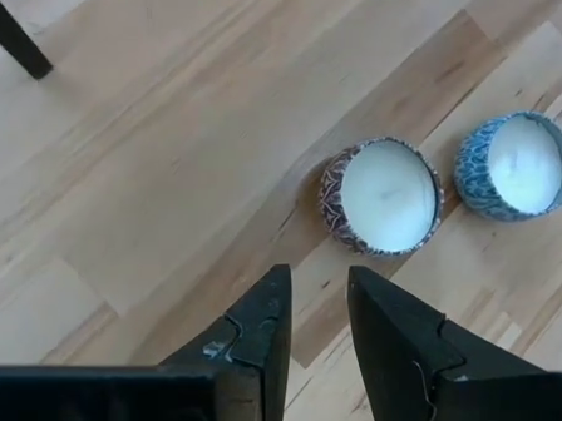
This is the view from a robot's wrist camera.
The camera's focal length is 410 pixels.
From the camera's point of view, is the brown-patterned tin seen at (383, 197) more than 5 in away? Yes.
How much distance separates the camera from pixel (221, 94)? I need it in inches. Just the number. 8.7
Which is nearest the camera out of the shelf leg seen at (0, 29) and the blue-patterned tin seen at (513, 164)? shelf leg
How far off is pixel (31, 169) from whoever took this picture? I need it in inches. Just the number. 7.7
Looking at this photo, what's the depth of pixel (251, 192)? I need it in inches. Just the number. 8.7
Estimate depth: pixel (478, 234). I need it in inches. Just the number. 9.9
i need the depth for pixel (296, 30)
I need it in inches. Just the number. 9.2
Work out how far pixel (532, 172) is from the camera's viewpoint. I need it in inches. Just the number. 9.1
